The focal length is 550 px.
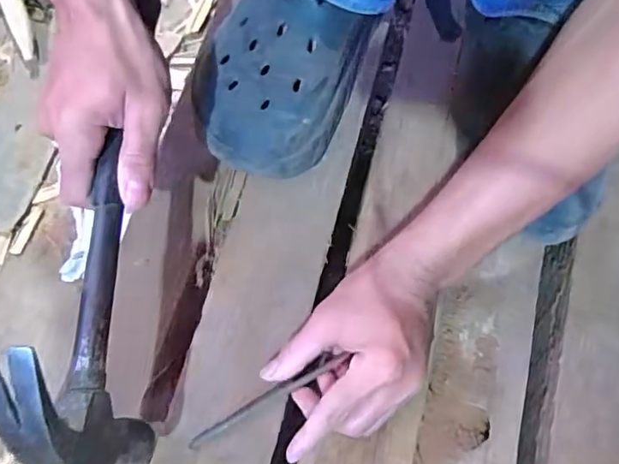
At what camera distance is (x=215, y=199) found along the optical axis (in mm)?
424

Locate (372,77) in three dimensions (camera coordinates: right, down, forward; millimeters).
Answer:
(54, -131, 468)

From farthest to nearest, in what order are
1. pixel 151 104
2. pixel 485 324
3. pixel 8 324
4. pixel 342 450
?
pixel 8 324, pixel 485 324, pixel 342 450, pixel 151 104

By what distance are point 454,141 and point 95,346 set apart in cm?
30.1

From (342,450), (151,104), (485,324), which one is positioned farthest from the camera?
(485,324)

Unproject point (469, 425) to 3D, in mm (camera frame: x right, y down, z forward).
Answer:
(110, 133, 373)

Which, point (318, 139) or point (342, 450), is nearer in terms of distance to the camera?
point (342, 450)

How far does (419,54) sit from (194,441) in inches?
13.96

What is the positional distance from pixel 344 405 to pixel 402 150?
21.4cm

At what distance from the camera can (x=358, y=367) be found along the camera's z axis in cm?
31.7

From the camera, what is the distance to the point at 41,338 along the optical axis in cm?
50.2

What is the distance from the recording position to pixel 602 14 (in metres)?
0.259

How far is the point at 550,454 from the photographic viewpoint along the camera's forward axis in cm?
36.1

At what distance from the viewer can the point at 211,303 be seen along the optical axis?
0.393m

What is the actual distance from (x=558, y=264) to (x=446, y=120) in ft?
0.483

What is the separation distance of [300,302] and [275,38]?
19.0 cm

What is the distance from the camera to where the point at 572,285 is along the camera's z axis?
407 millimetres

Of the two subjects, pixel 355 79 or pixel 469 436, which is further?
pixel 355 79

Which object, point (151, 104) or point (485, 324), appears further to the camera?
point (485, 324)

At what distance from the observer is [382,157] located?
0.439 metres

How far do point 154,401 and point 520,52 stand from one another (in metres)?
0.350

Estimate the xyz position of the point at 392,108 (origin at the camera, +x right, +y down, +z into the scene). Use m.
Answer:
(0.069, -0.102, 0.454)

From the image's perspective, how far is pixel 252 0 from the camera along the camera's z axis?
0.419 metres
